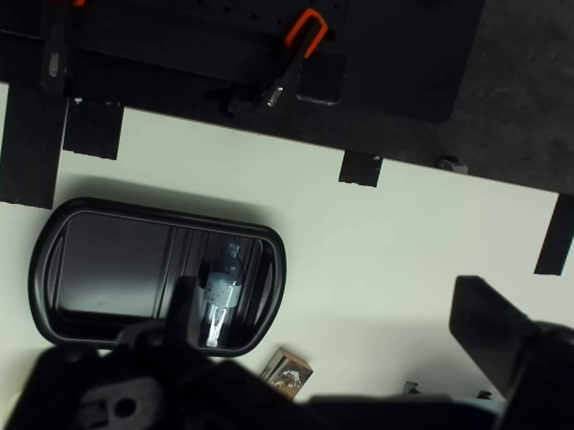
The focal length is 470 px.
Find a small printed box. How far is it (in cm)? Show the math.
Pixel: (288, 374)
Edge pixels: (269, 360), (304, 384)
Apparent span = sqrt((304 - 269)^2 + (384 - 360)^2) = 42 px
Real span: about 4.8 cm
Depth = focal length * real span / apparent span = 470 * 4.8 / 42 = 53.7 cm
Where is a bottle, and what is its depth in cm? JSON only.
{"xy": [222, 286], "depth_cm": 48.0}
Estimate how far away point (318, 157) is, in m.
0.503
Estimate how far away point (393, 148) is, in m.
1.250
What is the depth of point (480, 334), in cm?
13.9
